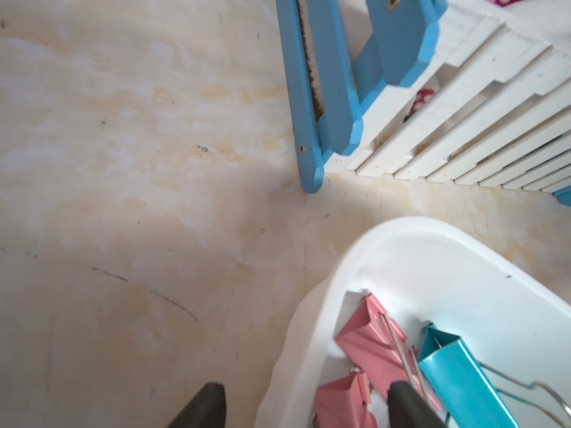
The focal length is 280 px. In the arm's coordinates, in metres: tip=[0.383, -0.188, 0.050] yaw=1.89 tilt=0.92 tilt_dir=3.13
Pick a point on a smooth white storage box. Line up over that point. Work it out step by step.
Smooth white storage box: at (460, 263)
Spot straight below the gripper: (270, 389)
Offset right in the picture: about 0.068 m
Offset up in the picture: about 0.048 m
Picture right, in the arm's axes = (cos(yaw), sin(yaw)) = (cos(1.89), sin(1.89)) = (-0.314, 0.949)
Picture up, in the arm's axes = (-sin(yaw), cos(yaw)) = (-0.949, -0.314)
Move = offset right * picture right + offset up * picture up = 0.068 * (-0.314, 0.949) + 0.048 * (-0.949, -0.314) = (-0.067, 0.049) m
Target = tip + move = (0.383, -0.188) + (-0.067, 0.049) = (0.316, -0.139) m
Distance to move = sqrt((-0.067)^2 + 0.049^2) = 0.083 m
Lined up before the move (within 0.02 m)? 0.083 >= 0.02, so no
